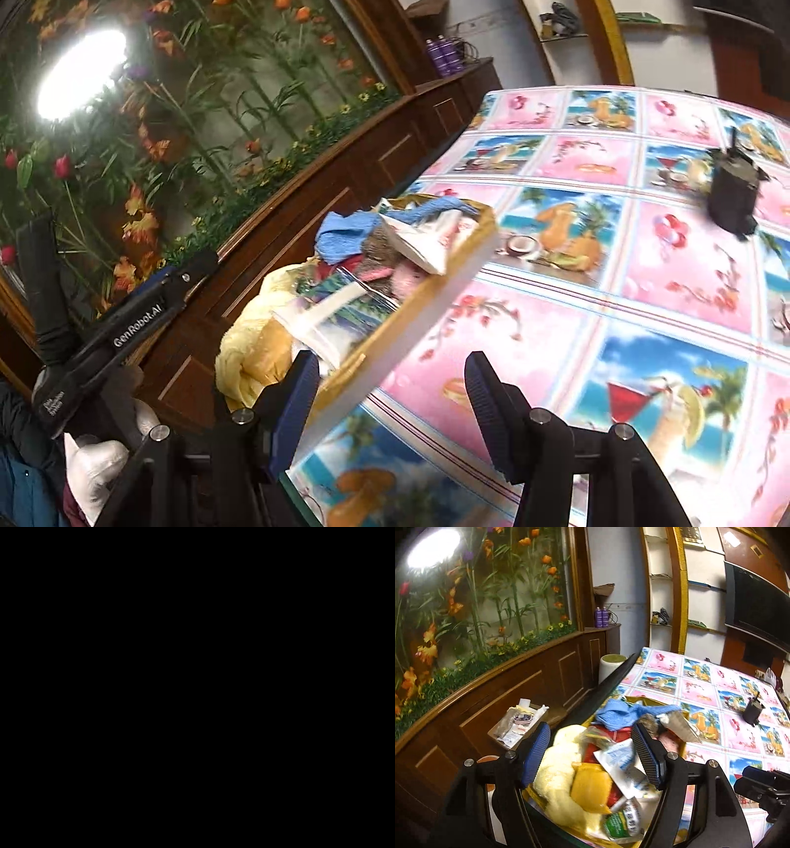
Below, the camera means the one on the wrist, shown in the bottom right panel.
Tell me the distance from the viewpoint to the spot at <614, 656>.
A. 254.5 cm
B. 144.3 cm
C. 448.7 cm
B.
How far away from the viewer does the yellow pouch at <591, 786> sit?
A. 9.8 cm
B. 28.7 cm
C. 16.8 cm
C.
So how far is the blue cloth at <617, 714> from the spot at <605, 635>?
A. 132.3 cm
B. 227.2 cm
A.
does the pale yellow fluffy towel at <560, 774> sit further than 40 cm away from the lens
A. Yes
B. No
B.
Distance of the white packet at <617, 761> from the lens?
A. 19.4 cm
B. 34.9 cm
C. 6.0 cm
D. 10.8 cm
A.
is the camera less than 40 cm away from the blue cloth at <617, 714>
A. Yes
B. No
A.
